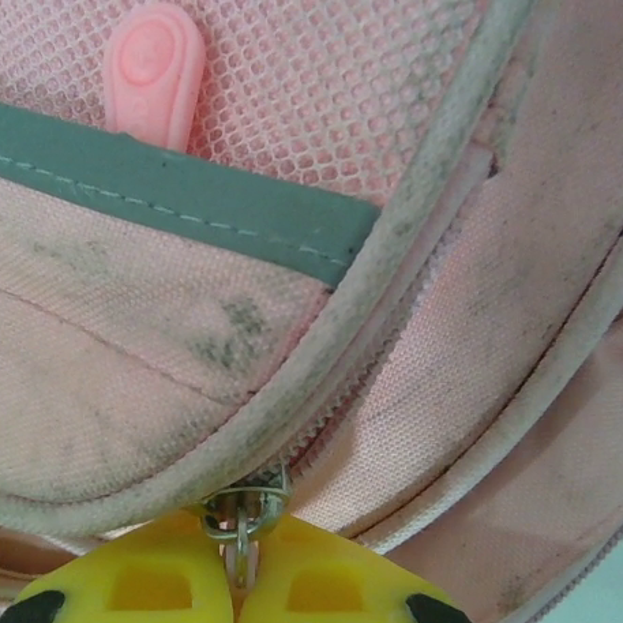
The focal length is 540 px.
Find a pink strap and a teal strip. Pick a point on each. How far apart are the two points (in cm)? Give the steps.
Pink strap: at (146, 109), depth ≈ 7.2 cm
Teal strip: at (307, 231), depth ≈ 6.3 cm
Difference in the image plane ≈ 2.7 cm
Depth difference = 7.2 - 6.3 = 0.9 cm
Distance = √(difference in the image plane² + depth difference²) = √(2.7² + 0.9²) = 2.8 cm
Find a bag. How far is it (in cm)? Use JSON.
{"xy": [391, 285], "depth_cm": 6.5}
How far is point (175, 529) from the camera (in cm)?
8.0
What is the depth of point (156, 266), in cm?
7.1
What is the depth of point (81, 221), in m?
0.075
